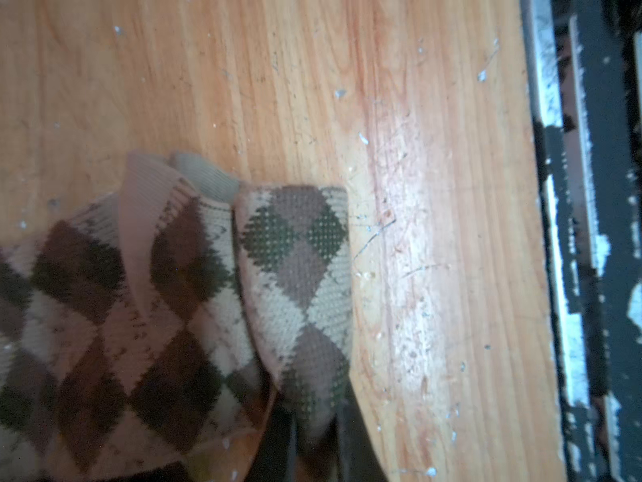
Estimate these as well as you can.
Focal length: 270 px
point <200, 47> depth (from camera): 3.9 in
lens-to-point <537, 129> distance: 4.6 in
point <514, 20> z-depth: 4.4 in
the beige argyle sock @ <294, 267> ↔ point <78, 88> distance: 4.2 in
